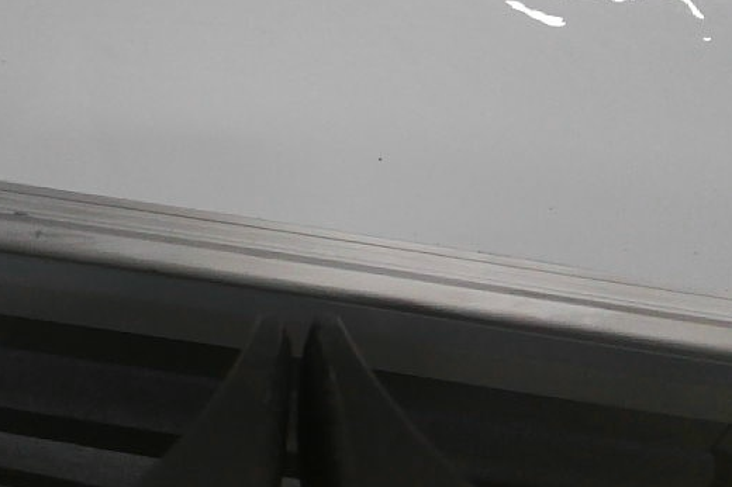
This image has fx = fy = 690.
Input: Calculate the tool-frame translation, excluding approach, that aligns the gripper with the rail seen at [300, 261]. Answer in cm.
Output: right by 0.1, down by 2.5
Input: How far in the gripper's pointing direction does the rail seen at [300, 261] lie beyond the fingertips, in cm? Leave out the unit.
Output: 8.4
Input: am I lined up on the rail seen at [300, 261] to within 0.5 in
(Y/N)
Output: N
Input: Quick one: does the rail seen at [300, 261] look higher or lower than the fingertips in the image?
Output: higher
